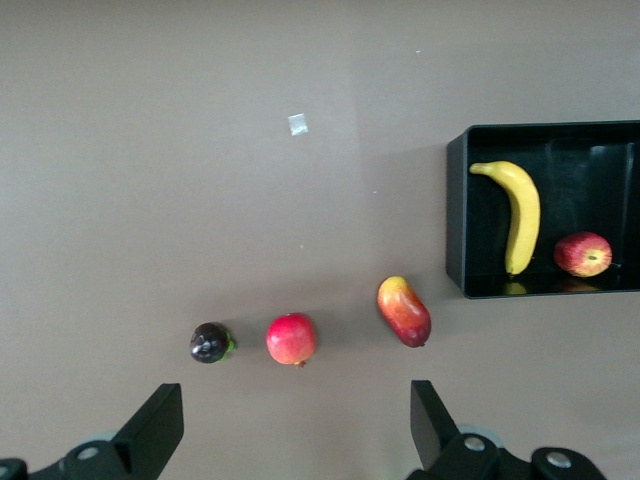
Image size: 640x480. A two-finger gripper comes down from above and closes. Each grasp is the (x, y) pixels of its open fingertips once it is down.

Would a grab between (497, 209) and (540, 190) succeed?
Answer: Yes

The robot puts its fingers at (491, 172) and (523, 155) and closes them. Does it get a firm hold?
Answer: No

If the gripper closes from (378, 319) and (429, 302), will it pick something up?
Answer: Yes

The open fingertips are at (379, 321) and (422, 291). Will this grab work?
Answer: Yes

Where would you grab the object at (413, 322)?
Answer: [[383, 325], [426, 297]]

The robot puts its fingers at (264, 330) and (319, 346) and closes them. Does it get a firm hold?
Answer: Yes

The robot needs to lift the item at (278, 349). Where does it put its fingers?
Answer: [[263, 335], [319, 342]]

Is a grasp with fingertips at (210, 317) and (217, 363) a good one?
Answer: Yes

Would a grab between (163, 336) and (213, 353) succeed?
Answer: No

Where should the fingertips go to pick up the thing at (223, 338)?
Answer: [[189, 327], [234, 354]]

